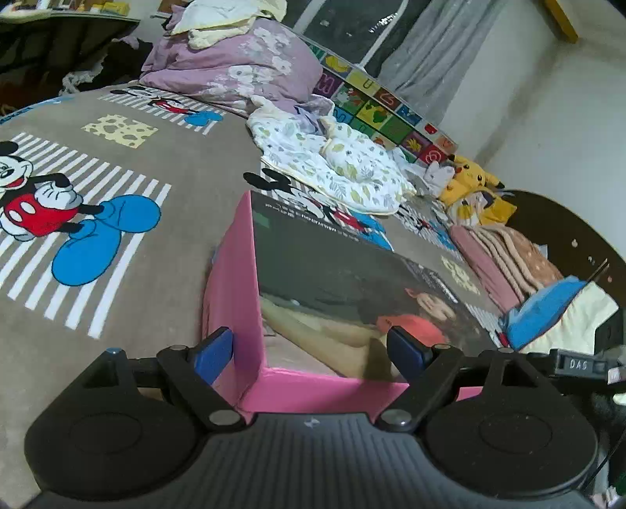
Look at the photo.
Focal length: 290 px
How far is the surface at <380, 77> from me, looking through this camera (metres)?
1.327 metres, roughly.
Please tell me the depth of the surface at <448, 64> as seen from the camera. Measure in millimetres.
I'd say 1239 millimetres.
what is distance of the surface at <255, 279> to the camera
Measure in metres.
I'd estimate 0.143 metres.
